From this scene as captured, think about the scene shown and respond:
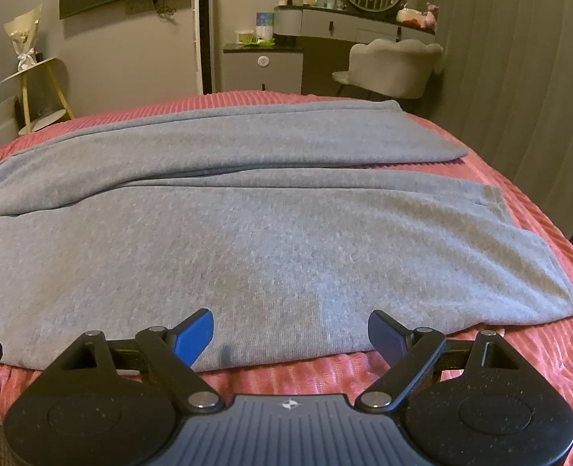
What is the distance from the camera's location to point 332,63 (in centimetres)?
134.4

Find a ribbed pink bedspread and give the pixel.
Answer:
(528, 356)

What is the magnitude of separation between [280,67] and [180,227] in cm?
131.5

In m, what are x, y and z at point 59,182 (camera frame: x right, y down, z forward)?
(-0.317, -0.075, 0.319)

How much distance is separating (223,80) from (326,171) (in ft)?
4.12

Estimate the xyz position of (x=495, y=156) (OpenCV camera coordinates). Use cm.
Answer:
(87.8, -33.6, 99.0)

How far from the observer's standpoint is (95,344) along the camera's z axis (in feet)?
0.24

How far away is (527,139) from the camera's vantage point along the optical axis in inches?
31.34

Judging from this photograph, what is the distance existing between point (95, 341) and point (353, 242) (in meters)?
0.25

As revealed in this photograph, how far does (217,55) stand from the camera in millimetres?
1391

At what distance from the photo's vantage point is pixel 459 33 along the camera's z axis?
1036mm

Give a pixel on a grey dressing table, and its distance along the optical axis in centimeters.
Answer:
(345, 22), 117.6 centimeters

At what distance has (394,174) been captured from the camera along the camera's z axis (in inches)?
14.50

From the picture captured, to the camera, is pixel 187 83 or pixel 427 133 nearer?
pixel 427 133

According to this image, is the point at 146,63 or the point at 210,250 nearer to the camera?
the point at 210,250

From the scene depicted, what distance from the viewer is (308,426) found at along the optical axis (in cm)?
4.9

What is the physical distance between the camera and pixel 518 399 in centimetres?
4.4

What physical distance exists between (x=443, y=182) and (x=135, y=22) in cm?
192.8

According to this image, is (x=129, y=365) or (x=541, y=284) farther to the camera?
(x=541, y=284)

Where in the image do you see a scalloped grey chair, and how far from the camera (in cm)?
(396, 63), 110.9 cm
